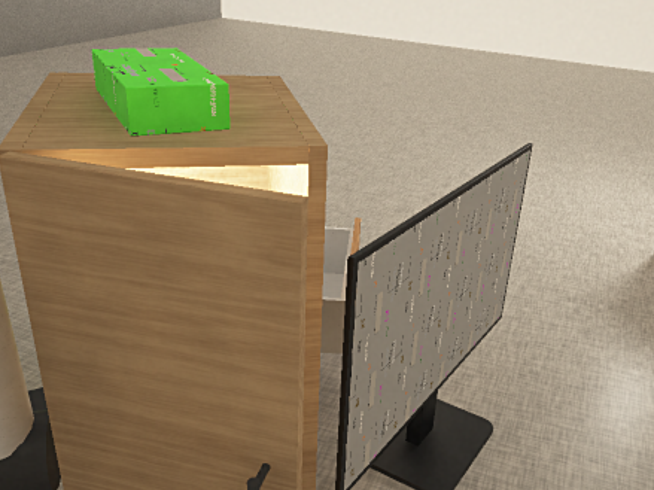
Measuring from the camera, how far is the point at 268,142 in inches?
24.02

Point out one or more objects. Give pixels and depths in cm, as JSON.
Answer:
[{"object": "box", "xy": [160, 91], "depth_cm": 60.0}, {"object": "monitor", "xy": [425, 332], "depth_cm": 95.8}]

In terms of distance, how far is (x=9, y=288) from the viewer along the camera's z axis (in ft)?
5.173

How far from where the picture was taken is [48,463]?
0.839 meters

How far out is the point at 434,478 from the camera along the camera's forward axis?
1.044m

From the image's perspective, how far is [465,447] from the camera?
1111 millimetres

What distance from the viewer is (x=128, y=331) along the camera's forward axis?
0.581 m

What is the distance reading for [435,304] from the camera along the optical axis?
3.155 feet
